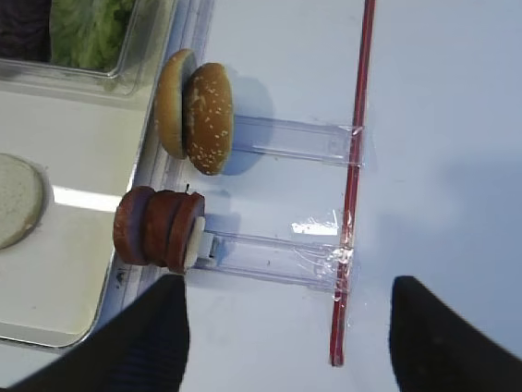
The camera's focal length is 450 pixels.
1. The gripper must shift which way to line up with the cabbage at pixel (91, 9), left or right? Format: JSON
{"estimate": "left"}
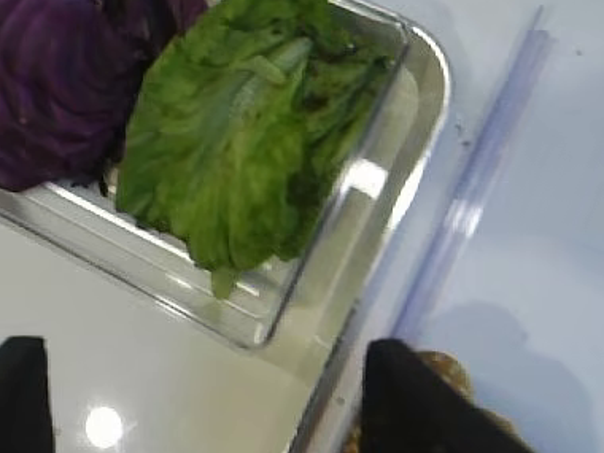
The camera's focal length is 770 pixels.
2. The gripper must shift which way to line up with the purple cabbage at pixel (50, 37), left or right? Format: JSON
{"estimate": "left"}
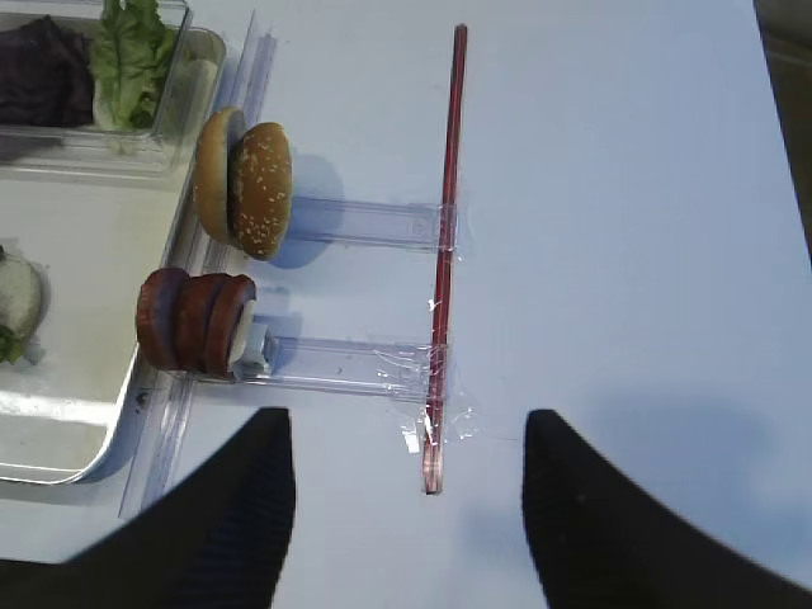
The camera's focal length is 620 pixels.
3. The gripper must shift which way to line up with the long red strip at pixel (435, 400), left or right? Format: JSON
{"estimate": "right"}
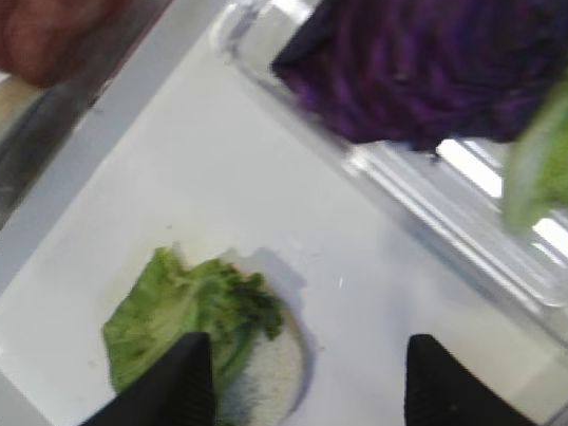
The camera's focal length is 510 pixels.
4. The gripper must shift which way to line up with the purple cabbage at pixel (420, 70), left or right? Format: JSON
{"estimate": "right"}
